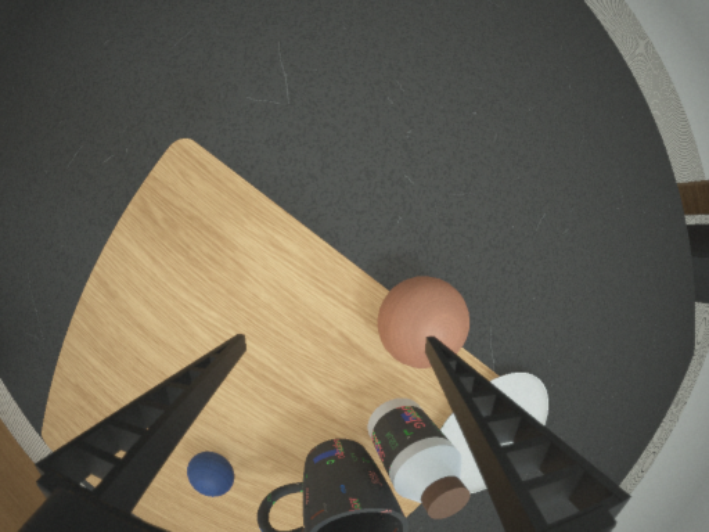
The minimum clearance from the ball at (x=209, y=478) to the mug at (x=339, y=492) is 0.029 meters.
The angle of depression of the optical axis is 78°.
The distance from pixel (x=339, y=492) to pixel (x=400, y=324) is 0.125 meters.
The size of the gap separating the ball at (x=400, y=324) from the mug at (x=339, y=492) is 0.089 meters.
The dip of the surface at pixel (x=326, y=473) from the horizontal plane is 86°.
